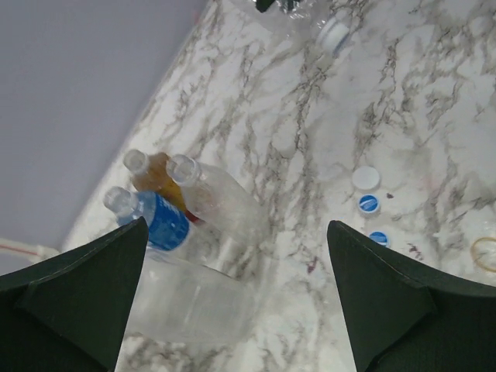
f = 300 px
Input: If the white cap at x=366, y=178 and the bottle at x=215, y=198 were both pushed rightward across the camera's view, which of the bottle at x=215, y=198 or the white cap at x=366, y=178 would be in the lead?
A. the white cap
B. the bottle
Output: A
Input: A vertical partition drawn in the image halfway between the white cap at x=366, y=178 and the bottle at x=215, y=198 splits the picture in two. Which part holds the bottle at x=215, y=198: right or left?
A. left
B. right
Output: A
